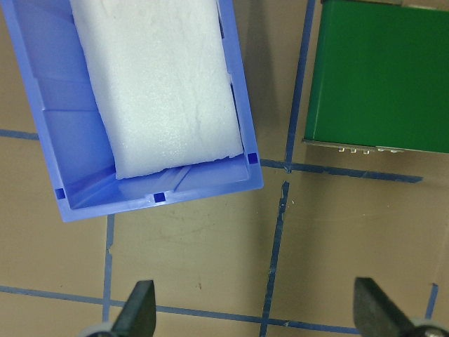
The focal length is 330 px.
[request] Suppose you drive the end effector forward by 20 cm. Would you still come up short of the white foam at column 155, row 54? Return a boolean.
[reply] true
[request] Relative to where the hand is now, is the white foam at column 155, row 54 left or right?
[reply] Left, no doubt.
